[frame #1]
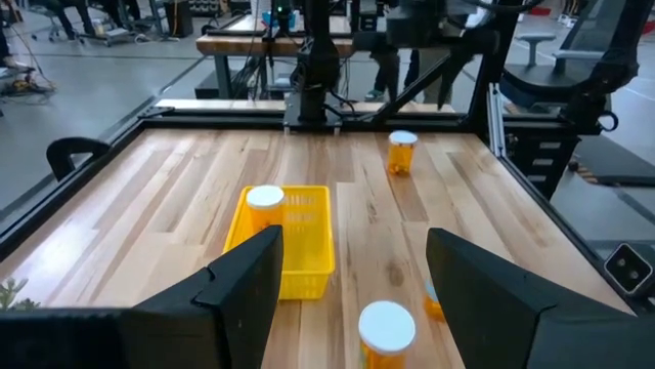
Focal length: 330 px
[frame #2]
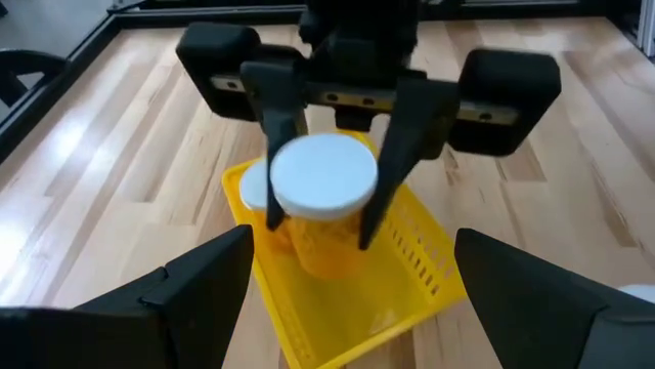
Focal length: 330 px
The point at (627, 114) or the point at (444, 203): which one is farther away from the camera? the point at (627, 114)
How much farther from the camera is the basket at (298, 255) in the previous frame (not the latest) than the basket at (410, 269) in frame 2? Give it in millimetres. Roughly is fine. 170 mm
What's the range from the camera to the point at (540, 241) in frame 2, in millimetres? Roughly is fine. 259 mm
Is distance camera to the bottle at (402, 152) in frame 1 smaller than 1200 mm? yes
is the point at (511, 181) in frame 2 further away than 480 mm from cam no
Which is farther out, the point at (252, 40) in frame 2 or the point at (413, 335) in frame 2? the point at (413, 335) in frame 2
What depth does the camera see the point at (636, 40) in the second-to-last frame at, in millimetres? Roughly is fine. 620 mm
